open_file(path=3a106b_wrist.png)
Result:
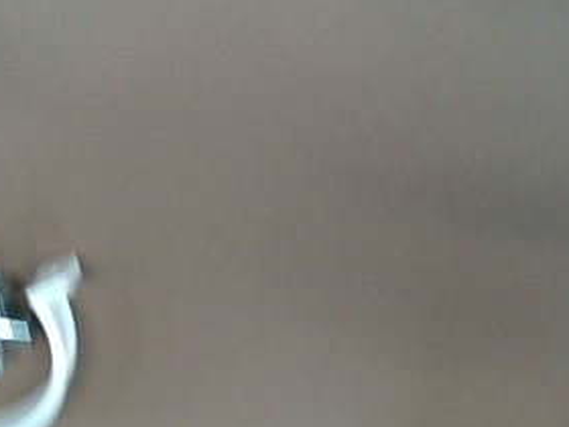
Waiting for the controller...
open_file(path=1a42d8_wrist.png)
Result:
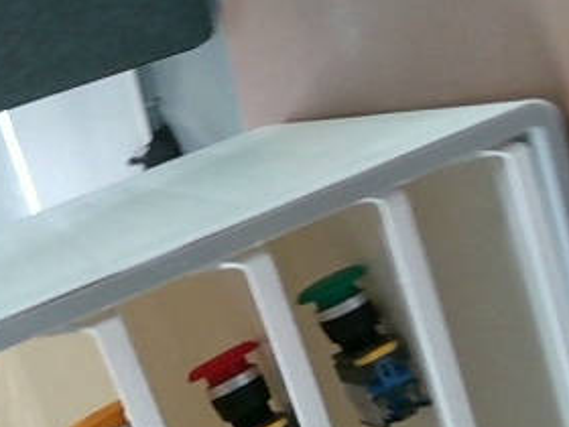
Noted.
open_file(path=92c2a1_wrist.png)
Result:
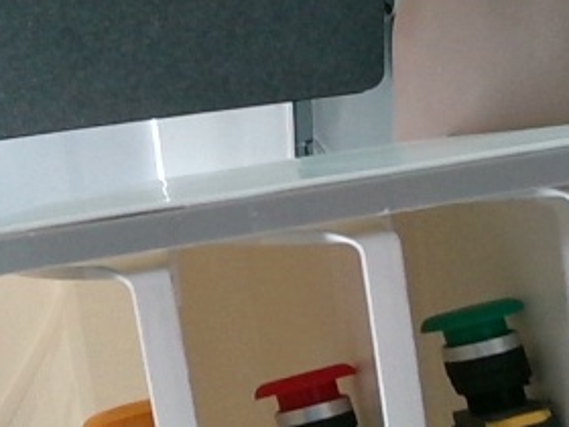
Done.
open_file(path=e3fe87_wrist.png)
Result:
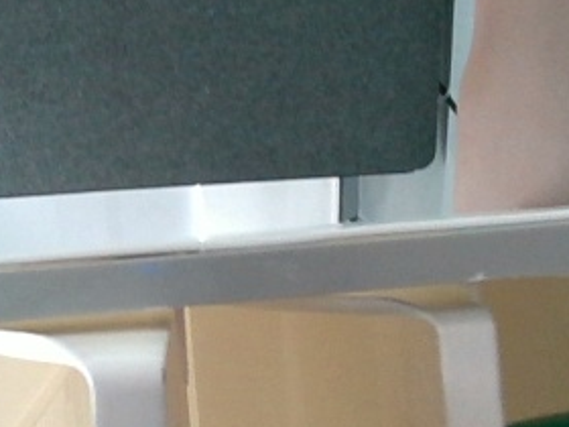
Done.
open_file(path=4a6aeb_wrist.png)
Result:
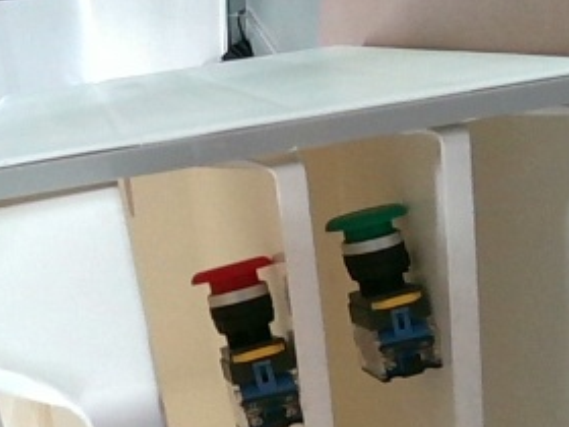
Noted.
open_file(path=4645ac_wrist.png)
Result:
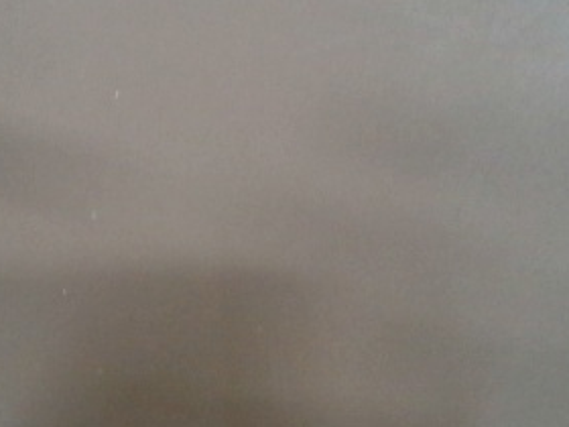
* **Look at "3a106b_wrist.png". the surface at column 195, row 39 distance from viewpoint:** 14.8 inches
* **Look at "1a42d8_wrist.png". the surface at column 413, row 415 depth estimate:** 15.9 inches
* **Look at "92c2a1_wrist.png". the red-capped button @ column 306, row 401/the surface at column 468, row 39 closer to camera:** the red-capped button @ column 306, row 401
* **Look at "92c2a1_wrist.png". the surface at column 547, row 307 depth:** 11.2 inches
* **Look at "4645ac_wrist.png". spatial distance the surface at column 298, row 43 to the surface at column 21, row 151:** 5.1 inches
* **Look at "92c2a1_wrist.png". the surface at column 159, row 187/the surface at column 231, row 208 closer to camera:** the surface at column 231, row 208
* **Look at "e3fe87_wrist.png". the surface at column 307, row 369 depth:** 8.7 inches
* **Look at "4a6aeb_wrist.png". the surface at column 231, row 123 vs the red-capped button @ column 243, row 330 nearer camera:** the surface at column 231, row 123
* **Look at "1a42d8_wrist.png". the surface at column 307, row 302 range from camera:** 15.9 inches
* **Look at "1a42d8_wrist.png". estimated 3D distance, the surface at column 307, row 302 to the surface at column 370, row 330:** 1.3 inches
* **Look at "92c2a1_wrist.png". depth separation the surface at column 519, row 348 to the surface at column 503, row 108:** 7.9 inches
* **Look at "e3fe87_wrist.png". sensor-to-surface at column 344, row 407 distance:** 8.8 inches
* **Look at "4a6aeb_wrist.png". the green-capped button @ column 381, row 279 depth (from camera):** 14.6 inches
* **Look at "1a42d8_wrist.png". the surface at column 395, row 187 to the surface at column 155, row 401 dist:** 5.3 inches
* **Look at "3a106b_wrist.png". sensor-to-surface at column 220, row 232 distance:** 16.7 inches
